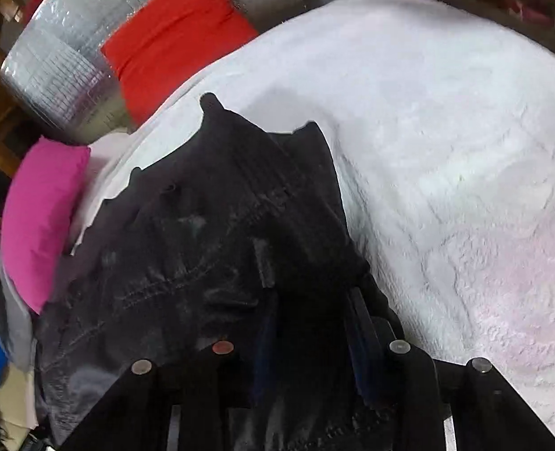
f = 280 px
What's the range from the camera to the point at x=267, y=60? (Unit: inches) Around 14.2 inches.
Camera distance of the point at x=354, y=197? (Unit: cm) Roughly 17.7 centimeters from the viewpoint.
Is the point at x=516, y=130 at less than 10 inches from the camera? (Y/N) Y
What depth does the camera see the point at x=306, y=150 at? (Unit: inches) Its depth is about 7.1 inches.
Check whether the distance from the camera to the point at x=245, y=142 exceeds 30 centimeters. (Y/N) N
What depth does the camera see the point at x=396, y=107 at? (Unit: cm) Somewhere near 19.1 centimeters.
